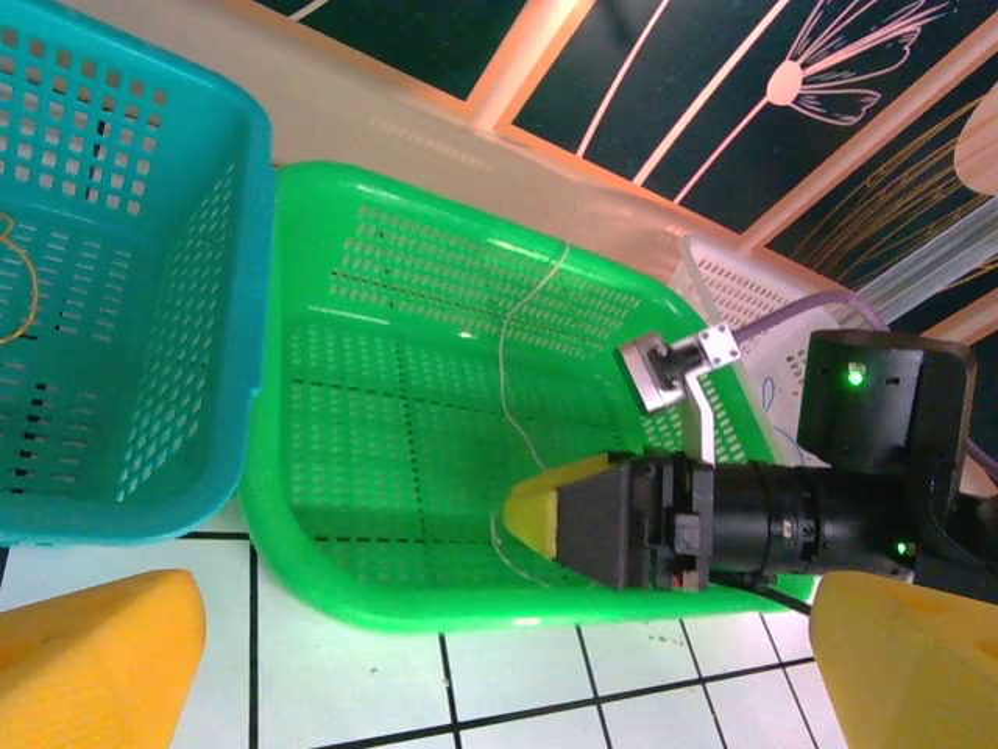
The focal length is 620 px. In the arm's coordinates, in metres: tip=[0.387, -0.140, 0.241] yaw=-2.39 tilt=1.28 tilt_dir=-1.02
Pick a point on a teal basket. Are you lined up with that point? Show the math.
Teal basket: at (127, 234)
Going straight down, the gripper lands: below the picture
Gap right in the picture ~ -0.122 m
Gap up in the picture ~ 0.268 m
Picture right, in the arm's axes = (cos(yaw), sin(yaw)) = (cos(-2.39), sin(-2.39)) = (-0.731, -0.683)
Picture up, in the arm's axes = (-sin(yaw), cos(yaw)) = (0.683, -0.731)
Move = gap right * picture right + gap up * picture up = -0.122 * (-0.731, -0.683) + 0.268 * (0.683, -0.731) = (0.272, -0.113) m
Target = tip + move = (0.387, -0.140) + (0.272, -0.113) = (0.659, -0.253) m
Distance to move = sqrt(0.272**2 + (-0.113)**2) = 0.295 m
Lined up (within 0.02 m)? 0.295 >= 0.02, so no
